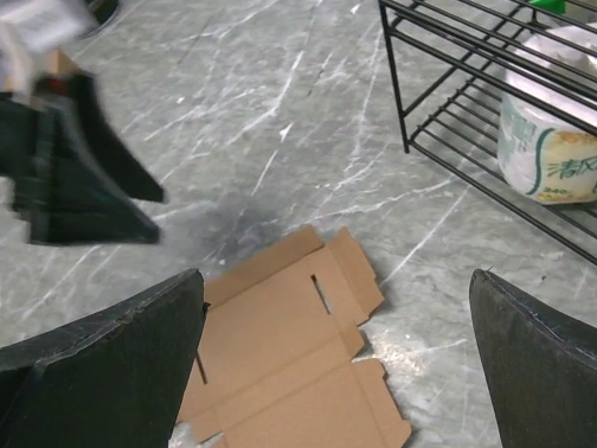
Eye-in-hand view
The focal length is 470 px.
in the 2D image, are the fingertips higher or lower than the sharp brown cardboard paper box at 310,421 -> higher
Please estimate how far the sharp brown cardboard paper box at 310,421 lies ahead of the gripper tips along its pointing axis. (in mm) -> 34 millimeters
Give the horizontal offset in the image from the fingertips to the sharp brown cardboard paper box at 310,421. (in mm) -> 28 millimeters to the left
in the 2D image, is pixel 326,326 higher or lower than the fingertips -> lower
